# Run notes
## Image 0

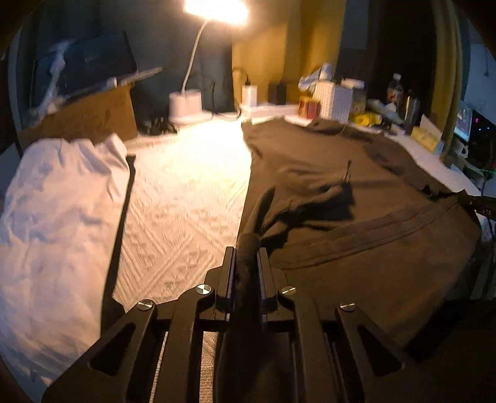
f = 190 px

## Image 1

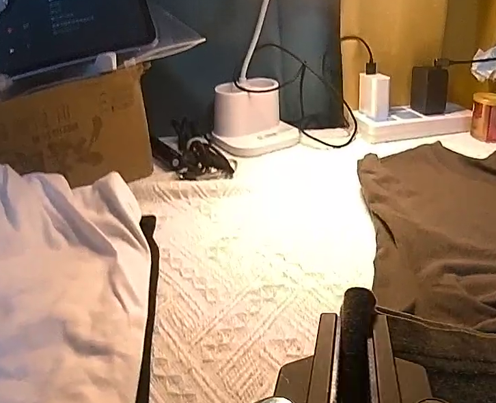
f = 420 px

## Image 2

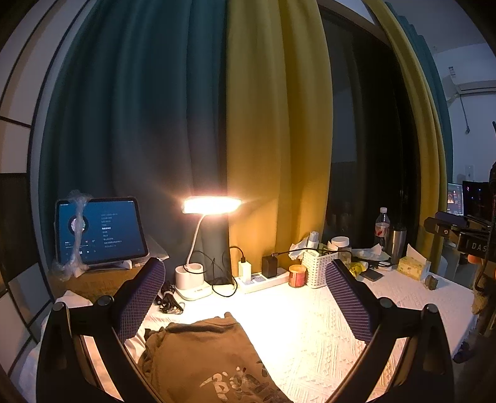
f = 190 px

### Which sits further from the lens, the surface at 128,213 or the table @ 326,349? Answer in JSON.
{"value": "surface at 128,213"}

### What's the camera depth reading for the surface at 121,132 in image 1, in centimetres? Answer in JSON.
{"value_cm": 43.7}

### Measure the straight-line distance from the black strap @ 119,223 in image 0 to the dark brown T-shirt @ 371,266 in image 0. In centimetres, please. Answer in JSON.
{"value_cm": 25.8}

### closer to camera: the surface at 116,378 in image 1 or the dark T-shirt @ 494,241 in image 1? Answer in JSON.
{"value": "surface at 116,378 in image 1"}

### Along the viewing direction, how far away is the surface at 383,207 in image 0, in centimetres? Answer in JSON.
{"value_cm": 20.4}

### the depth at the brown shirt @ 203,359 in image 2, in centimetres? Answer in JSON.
{"value_cm": 25.8}

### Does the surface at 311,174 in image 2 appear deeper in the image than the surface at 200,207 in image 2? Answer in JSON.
{"value": true}

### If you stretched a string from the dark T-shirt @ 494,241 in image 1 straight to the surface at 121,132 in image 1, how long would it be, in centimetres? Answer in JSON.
{"value_cm": 38.3}

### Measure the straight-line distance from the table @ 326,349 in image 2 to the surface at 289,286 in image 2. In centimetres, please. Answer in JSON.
{"value_cm": 28.9}

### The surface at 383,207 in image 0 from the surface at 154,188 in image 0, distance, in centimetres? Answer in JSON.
{"value_cm": 30.1}

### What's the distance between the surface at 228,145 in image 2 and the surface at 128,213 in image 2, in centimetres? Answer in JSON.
{"value_cm": 32.9}

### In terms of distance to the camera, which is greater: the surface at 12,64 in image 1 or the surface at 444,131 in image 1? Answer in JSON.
{"value": "surface at 444,131 in image 1"}

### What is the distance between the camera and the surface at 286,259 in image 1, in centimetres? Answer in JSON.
{"value_cm": 32.8}

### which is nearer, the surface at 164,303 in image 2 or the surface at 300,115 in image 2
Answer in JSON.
{"value": "surface at 164,303 in image 2"}

